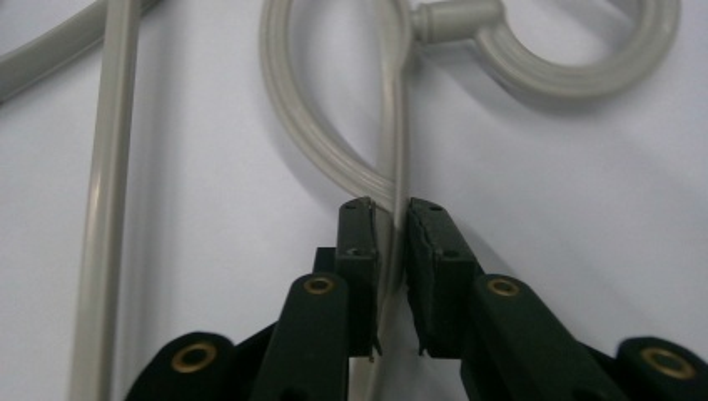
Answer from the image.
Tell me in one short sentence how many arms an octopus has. An octopus has eight arms.
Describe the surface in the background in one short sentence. It is a plain, smooth, whitish surface.
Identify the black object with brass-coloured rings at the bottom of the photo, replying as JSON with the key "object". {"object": "robot gripper"}
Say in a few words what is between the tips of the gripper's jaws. a thin grey rod-like piece
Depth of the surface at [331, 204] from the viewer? ~4.8 inches.
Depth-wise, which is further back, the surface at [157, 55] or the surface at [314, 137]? The surface at [157, 55].
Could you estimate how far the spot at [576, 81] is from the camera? ~4.8 inches.
